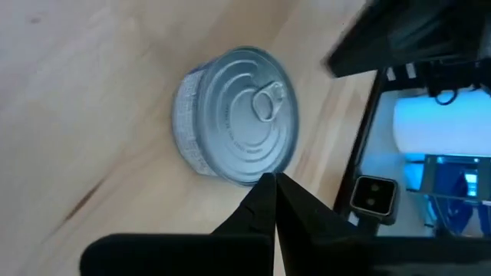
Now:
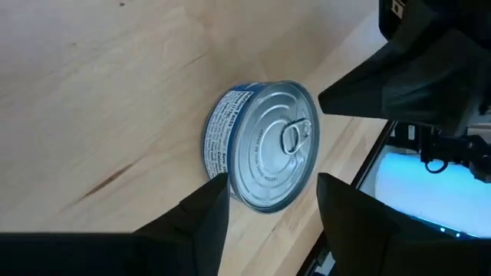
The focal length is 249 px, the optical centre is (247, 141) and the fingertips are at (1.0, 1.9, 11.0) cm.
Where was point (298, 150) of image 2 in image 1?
[277, 115]
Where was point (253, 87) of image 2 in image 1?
[207, 65]
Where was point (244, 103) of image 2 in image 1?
[198, 83]
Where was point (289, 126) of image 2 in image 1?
[258, 94]
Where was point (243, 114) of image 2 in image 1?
[200, 95]
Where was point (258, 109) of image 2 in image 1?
[216, 85]
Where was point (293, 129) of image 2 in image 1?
[263, 95]
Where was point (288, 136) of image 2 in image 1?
[260, 104]
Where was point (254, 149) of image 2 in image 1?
[224, 126]
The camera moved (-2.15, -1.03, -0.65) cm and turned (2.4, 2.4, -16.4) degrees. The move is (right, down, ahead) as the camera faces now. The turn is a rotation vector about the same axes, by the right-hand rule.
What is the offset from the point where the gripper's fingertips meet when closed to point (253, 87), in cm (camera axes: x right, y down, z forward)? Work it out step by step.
Match in image 1: (207, 65)
Lens distortion: small
Without the rotation = (207, 65) rotated by (-2.4, -2.4, 16.4) degrees = (218, 66)
Disparity in x = 218 − 253 = -35 px
Pixels from centre = 218 − 247 = -29 px
Depth = (focal length × move right − pixels from centre × move ahead) / disparity = (249 × (-2.15) − (-29) × (-0.65)) / (-35) = (-535.35 − 18.85) / (-35) = -554.2 / (-35) = 15.8 cm
Right of the camera = (x − centre x) × depth / focal length = (253 − 247) × 15.8 / 249 = 0.4 cm
Down from the camera = (y − centre y) × depth / focal length = (87 − 141) × 15.8 / 249 = -3.4 cm
Offset = (right, down, depth) − fingertips = (0.4, -3.4, 15.8) − (1.0, 1.9, 11.0) = (-0.6, -5.3, 4.8) cm
Between the fingers? no
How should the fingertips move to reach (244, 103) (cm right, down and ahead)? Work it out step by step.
Match in image 1: (198, 83)
Lens distortion: small
Without the rotation = (198, 83) rotated by (-2.4, -2.4, 16.4) degrees = (205, 80)
Disparity in x = 205 − 244 = -39 px
Pixels from centre = 205 − 247 = -42 px
Depth = (focal length × move right − pixels from centre × move ahead) / disparity = (249 × (-2.15) − (-42) × (-0.65)) / (-39) = (-535.35 − 27.3) / (-39) = -562.65 / (-39) = 14.4 cm
Right of the camera = (x − centre x) × depth / focal length = (244 − 247) × 14.4 / 249 = -0.2 cm
Down from the camera = (y − centre y) × depth / focal length = (103 − 141) × 14.4 / 249 = -2.2 cm
Offset = (right, down, depth) − fingertips = (-0.2, -2.2, 14.4) − (1.0, 1.9, 11.0) = (-1.2, -4.1, 3.4) cm
Between the fingers? no
